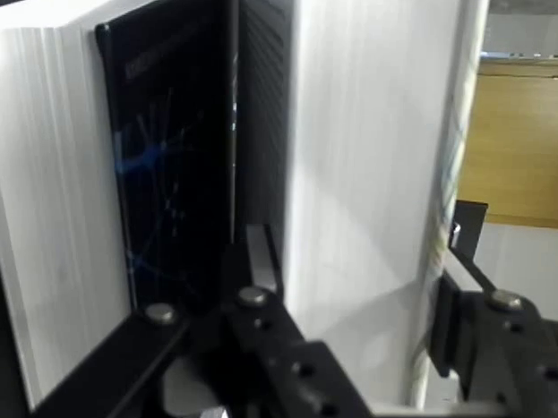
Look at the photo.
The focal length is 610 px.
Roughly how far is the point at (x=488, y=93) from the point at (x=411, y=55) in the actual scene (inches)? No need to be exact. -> 151
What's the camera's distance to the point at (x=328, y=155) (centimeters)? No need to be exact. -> 14
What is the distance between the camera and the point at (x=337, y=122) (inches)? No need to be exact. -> 5
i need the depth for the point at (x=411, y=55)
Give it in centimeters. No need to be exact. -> 13
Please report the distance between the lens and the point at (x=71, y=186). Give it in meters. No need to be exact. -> 0.18
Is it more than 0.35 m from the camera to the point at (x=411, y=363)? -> No.
